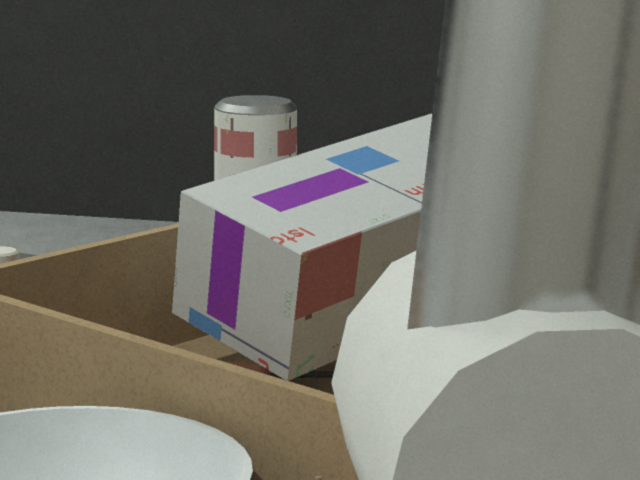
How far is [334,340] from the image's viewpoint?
91.8 centimetres

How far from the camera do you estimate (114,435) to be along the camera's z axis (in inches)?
30.02

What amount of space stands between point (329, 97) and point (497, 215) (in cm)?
97.2

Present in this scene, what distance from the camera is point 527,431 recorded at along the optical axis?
463mm

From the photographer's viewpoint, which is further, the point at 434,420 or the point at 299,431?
the point at 299,431

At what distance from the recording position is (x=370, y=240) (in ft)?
2.98

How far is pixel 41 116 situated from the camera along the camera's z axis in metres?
1.50

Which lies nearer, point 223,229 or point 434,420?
point 434,420

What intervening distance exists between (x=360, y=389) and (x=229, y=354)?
47.4 cm

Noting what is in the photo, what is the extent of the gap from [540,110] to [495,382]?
2.98 inches

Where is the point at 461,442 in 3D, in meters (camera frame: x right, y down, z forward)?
(0.039, 0.055, 0.462)

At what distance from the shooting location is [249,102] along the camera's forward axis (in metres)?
1.08

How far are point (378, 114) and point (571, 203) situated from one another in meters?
0.97

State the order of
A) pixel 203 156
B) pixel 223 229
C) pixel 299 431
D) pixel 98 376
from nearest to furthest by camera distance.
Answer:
pixel 299 431, pixel 98 376, pixel 223 229, pixel 203 156

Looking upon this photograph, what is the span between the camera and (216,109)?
1.08 m

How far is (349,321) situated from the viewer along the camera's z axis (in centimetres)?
56.5

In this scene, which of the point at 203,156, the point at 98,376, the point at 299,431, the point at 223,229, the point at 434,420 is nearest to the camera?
the point at 434,420

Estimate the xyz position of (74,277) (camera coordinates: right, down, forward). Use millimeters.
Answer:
(-137, 21, 943)

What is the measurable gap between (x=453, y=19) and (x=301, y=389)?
268mm

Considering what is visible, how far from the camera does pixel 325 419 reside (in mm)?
705

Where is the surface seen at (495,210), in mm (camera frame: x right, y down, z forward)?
(49, -8, 474)

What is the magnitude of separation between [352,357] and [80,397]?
29.4 centimetres
